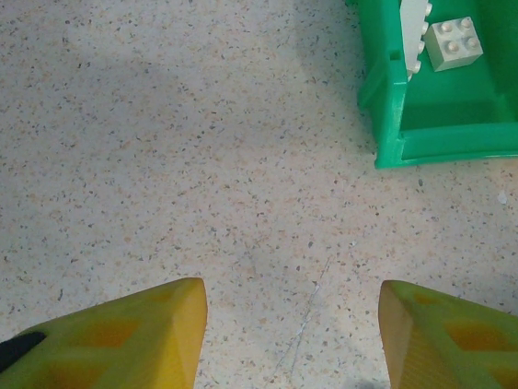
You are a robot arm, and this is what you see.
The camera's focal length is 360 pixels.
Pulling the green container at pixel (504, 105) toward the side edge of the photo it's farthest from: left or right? left
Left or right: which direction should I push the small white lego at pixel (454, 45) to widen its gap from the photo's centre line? right
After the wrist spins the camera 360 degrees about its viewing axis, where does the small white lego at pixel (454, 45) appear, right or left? right
